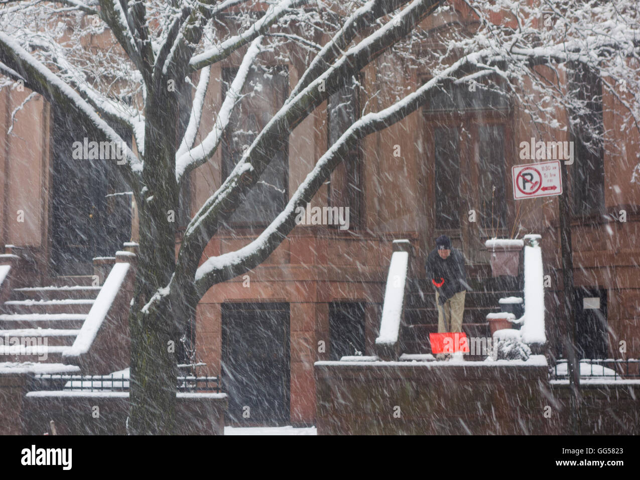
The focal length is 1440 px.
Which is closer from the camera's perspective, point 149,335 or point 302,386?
point 149,335

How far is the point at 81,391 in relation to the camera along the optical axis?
21.6 m

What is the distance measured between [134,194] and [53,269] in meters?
13.5

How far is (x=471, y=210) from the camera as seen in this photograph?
2921 centimetres

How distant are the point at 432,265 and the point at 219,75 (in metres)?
9.03

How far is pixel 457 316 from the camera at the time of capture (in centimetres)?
2093

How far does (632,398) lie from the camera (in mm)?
18822

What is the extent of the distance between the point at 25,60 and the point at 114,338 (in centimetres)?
903

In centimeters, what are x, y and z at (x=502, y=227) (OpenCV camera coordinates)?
(367, -26, 2901)

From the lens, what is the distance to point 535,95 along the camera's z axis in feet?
93.4

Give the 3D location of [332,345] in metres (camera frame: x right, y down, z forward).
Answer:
(0.23, 1.99, 27.16)

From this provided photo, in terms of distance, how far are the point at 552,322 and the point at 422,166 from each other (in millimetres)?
7048

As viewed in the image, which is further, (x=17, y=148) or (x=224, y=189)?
(x=17, y=148)

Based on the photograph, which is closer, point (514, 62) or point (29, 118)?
point (514, 62)

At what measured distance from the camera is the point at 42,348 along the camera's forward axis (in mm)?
24039

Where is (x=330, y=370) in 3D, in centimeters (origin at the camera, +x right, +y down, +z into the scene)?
(14, 178, 1956)

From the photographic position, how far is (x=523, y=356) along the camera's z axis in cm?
1912

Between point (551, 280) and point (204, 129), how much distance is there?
7.25m

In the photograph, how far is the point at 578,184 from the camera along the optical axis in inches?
1089

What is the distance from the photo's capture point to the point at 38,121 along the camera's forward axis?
3015cm

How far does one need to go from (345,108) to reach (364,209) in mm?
2067
